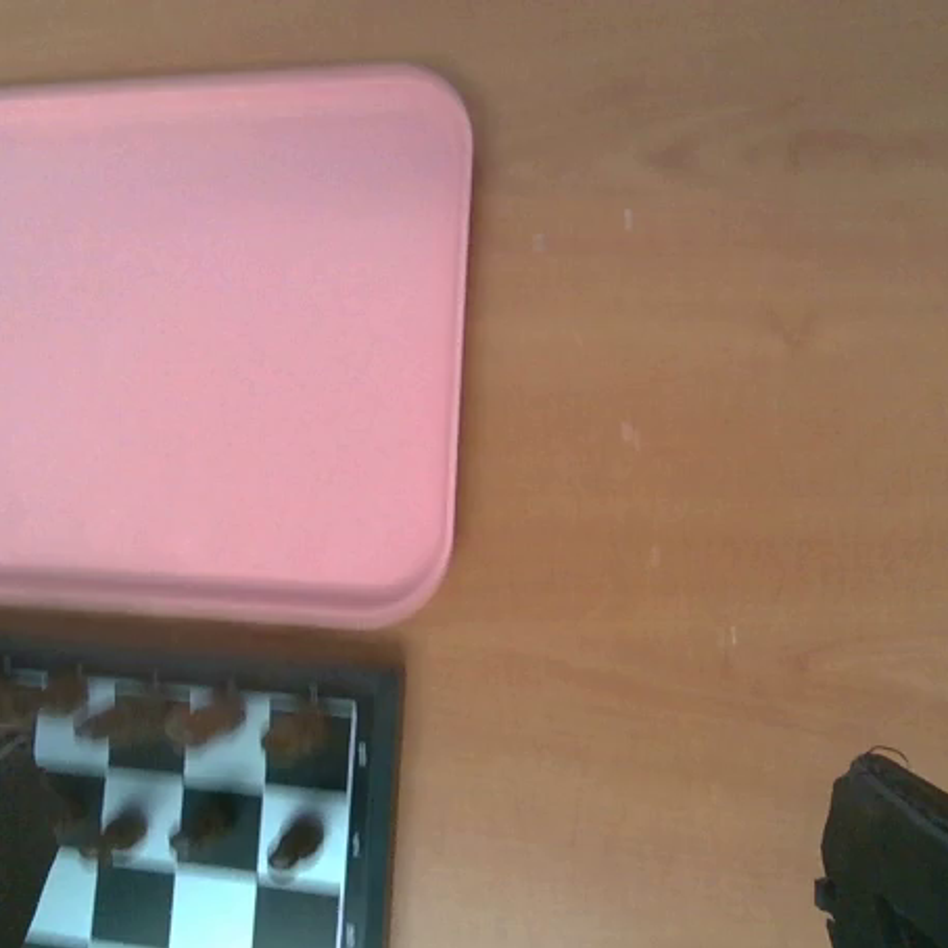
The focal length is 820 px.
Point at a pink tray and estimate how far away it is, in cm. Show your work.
Location: (124, 343)
Endpoints: (103, 606), (130, 85)
Size in the image = √((130 − 103)² + (606 − 85)²) = 522 px
True size ≈ 22.6 cm
Depth = focal length × true size / size in the image = 820 × 22.6 / 522 = 35.5 cm
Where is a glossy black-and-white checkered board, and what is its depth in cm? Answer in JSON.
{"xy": [207, 928], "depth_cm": 29.7}
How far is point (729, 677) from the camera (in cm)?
29.1
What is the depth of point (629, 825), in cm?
29.1
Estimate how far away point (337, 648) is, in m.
0.314
